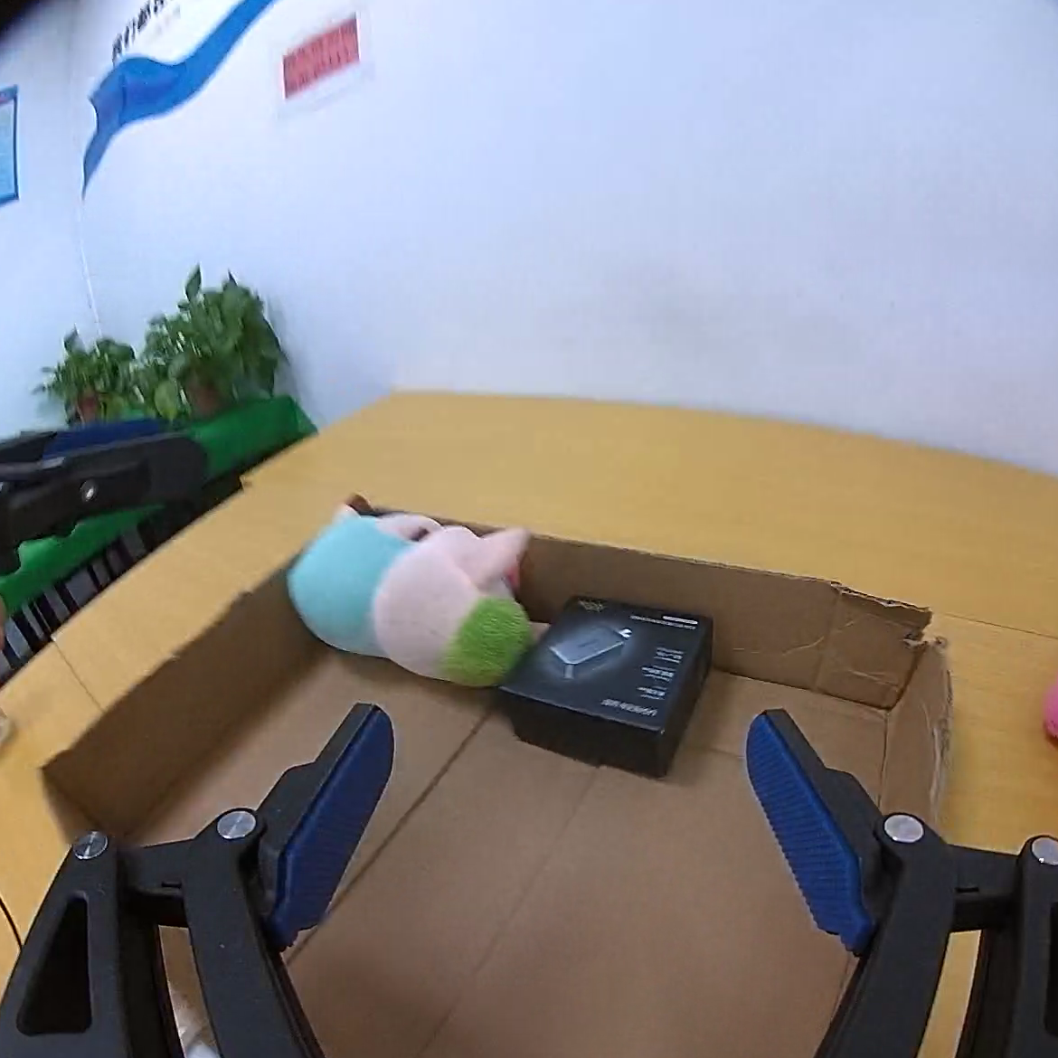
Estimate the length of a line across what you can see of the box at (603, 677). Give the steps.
True size ≈ 9.6 cm
Edge pixels: (586, 761), (620, 602)
Size in the image = √((620 - 586)² + (761 - 602)²) = 163 px
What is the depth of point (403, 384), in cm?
107.4
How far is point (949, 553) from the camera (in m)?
0.42
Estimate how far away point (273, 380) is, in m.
1.15
